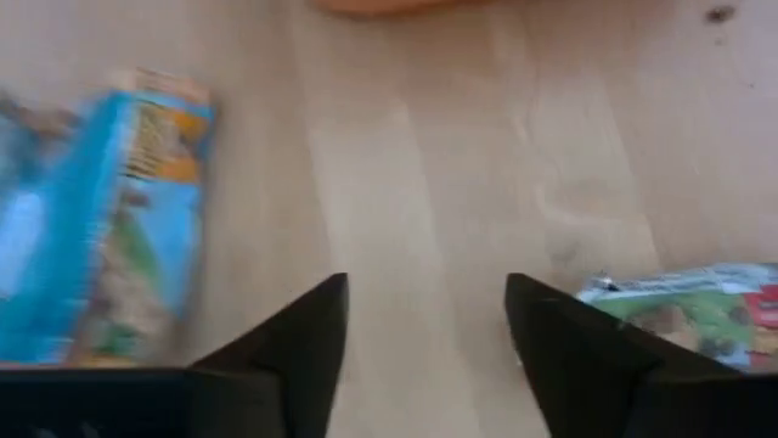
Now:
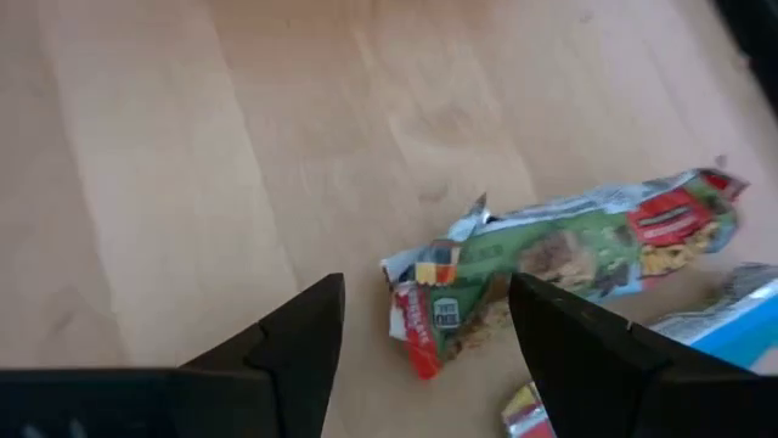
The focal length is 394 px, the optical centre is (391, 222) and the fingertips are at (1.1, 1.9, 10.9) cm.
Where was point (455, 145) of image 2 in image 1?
[588, 213]
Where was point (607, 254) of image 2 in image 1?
[715, 330]
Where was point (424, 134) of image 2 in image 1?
[563, 202]
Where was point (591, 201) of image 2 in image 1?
[707, 280]
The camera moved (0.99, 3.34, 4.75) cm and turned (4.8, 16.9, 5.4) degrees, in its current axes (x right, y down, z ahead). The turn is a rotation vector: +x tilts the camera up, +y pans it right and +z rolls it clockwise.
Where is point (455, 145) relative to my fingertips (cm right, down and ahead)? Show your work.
Match in image 1: (588, 213)
Lens distortion: small
With the camera's turn undone = (588, 213) rotated by (-4.8, -16.9, -5.4) degrees = (458, 234)
Parallax in y = 234 - 145 = 89 px
Pixels from centre = 234 - 222 = 12 px
Depth = (focal length × move down - pixels from centre × move ahead) / parallax = (394 × 3.34 - 12 × 4.75) / 89 = (1315.96 - 57) / 89 = 1258.96 / 89 = 14.1 cm
Right of the camera = (x - centre x) × depth / focal length = (455 - 391) × 14.1 / 394 = 2.3 cm
Down from the camera = (y - centre y) × depth / focal length = (145 - 222) × 14.1 / 394 = -2.8 cm
From the fingertips = (right, down, depth) - fingertips = (2.3, -2.8, 14.1) - (1.1, 1.9, 10.9) = (1.2, -4.7, 3.2) cm
Between the fingers? no
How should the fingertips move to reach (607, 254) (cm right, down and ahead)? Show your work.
Match in image 1: (715, 330)
Lens distortion: small
With the camera's turn undone = (715, 330) rotated by (-4.8, -16.9, -5.4) degrees = (567, 323)
Parallax in y = 323 - 254 = 69 px
Pixels from centre = 323 - 222 = 101 px
Depth = (focal length × move down - pixels from centre × move ahead) / parallax = (394 × 3.34 - 101 × 4.75) / 69 = (1315.96 - 479.75) / 69 = 836.21 / 69 = 12.1 cm
Right of the camera = (x - centre x) × depth / focal length = (607 - 391) × 12.1 / 394 = 6.6 cm
Down from the camera = (y - centre y) × depth / focal length = (254 - 222) × 12.1 / 394 = 1.0 cm
From the fingertips = (right, down, depth) - fingertips = (6.6, 1.0, 12.1) - (1.1, 1.9, 10.9) = (5.5, -0.9, 1.2) cm
Between the fingers? no
